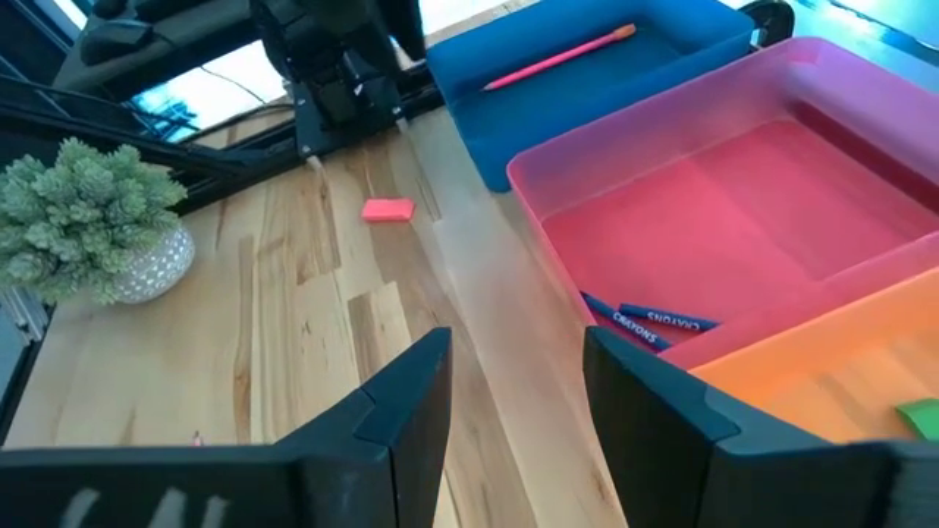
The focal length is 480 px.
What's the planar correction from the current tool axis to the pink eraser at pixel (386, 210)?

Left by 0.098 metres, then down by 0.054 metres

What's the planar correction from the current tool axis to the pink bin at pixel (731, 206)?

Right by 0.182 metres, then down by 0.029 metres

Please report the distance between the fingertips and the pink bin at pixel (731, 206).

0.317 metres

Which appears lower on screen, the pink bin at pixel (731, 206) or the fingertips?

The fingertips

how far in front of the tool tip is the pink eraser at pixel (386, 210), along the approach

0.345 metres

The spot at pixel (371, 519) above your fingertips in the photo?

No

